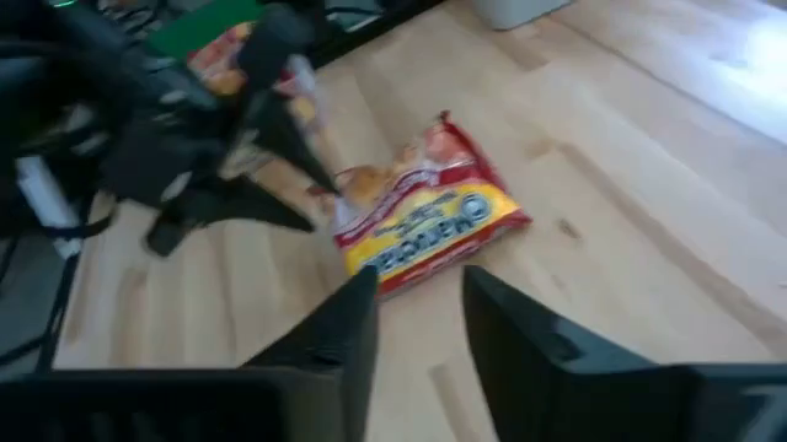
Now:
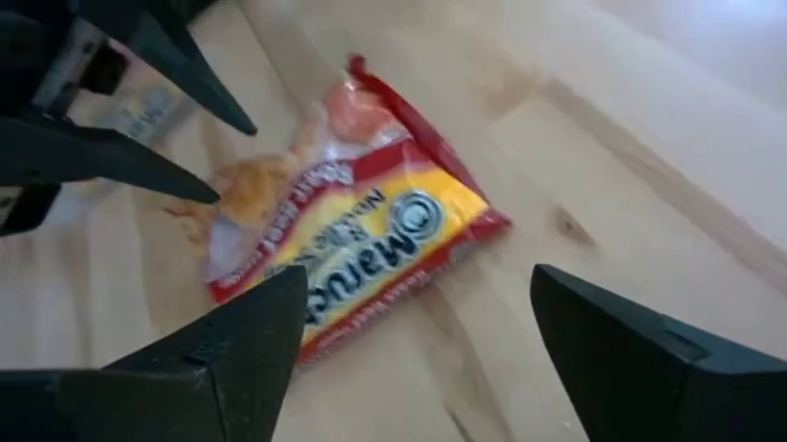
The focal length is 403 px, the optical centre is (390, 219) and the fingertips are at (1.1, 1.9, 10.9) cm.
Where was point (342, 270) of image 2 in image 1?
[427, 232]
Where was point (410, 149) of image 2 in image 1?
[474, 170]
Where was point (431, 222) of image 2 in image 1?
[484, 211]
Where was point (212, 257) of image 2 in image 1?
[338, 221]
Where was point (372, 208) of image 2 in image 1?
[449, 199]
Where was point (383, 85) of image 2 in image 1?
[459, 130]
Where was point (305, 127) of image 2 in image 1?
[409, 148]
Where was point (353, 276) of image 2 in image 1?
[434, 236]
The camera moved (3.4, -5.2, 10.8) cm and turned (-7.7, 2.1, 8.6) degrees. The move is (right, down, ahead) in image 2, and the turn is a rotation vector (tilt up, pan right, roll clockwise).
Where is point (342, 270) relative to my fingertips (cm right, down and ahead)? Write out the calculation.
Same point in image 1: (427, 232)
Lens distortion: small
Corrected for the turn = (427, 232) rotated by (7.7, -2.1, -8.6) degrees = (410, 173)
Parallax in y = 173 - 270 = -97 px
Pixels from centre = 173 - 219 = -46 px
Depth = (focal length * move down - pixels from centre * move ahead) / parallax = (403 * (-5.2) - (-46) * 10.8) / (-97) = (-2095.6 - (-496.8)) / (-97) = -1598.8 / (-97) = 16.5 cm
Right of the camera = (x - centre x) * depth / focal length = (342 - 390) * 16.5 / 403 = -2.0 cm
Down from the camera = (y - centre y) * depth / focal length = (270 - 219) * 16.5 / 403 = 2.1 cm
Offset = (right, down, depth) - fingertips = (-2.0, 2.1, 16.5) - (1.1, 1.9, 10.9) = (-3.1, 0.2, 5.6) cm
Between the fingers? no
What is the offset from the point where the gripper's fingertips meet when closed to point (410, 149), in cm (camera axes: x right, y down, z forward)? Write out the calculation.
Same point in image 1: (474, 170)
Lens distortion: small
Corrected for the turn = (474, 170) rotated by (7.7, -2.1, -8.6) degrees = (448, 103)
Parallax in y = 103 - 149 = -46 px
Pixels from centre = 103 - 219 = -116 px
Depth = (focal length * move down - pixels from centre * move ahead) / parallax = (403 * (-5.2) - (-116) * 10.8) / (-46) = (-2095.6 - (-1252.8)) / (-46) = -842.8 / (-46) = 18.3 cm
Right of the camera = (x - centre x) * depth / focal length = (410 - 390) * 18.3 / 403 = 0.9 cm
Down from the camera = (y - centre y) * depth / focal length = (149 - 219) * 18.3 / 403 = -3.2 cm
Offset = (right, down, depth) - fingertips = (0.9, -3.2, 18.3) - (1.1, 1.9, 10.9) = (-0.2, -5.1, 7.4) cm
Between the fingers? no
